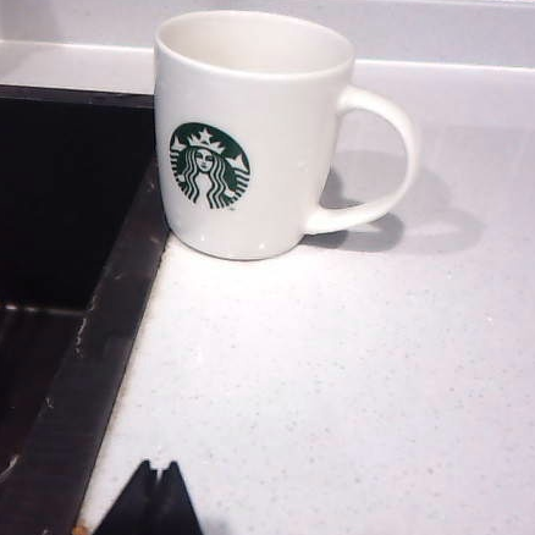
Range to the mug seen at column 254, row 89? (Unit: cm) 21.1 cm
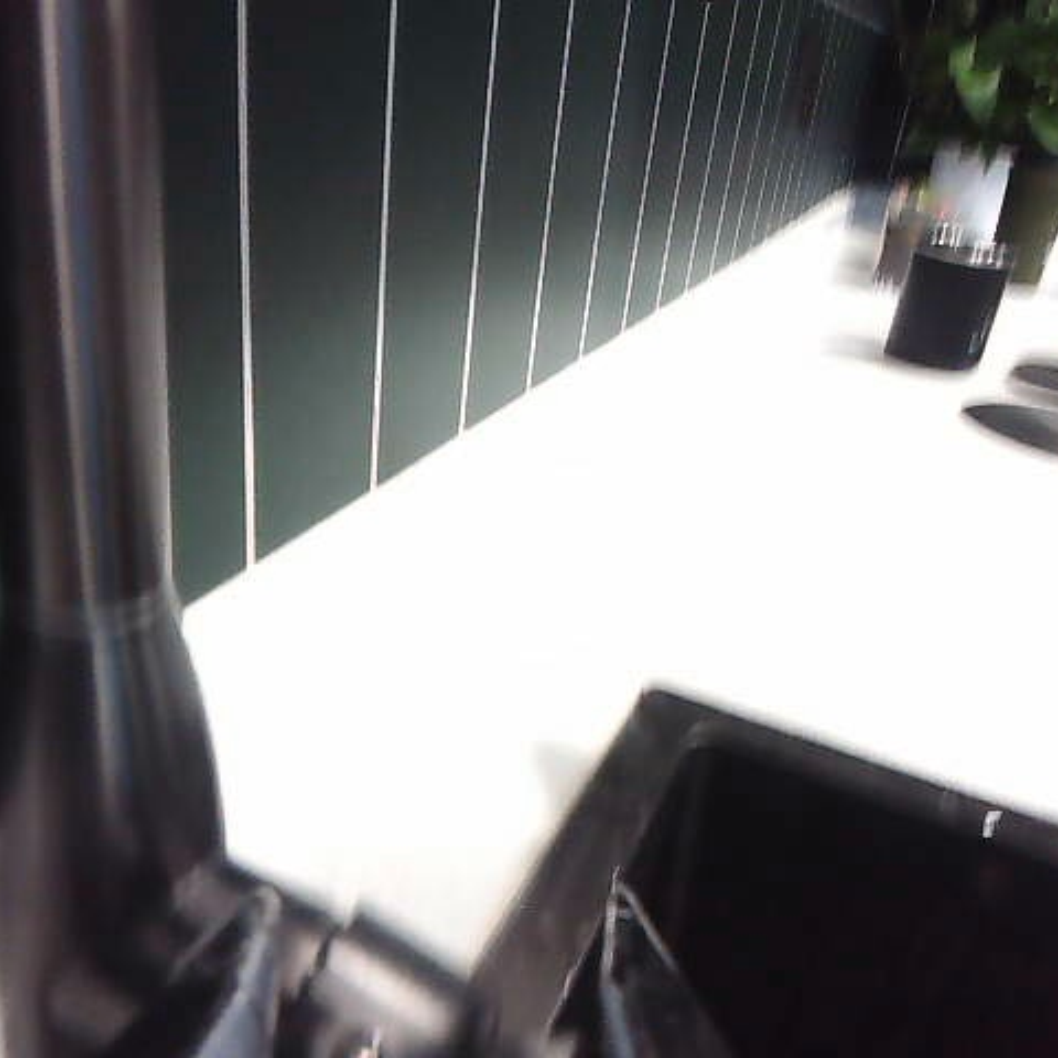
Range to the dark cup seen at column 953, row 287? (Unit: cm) 83.9 cm
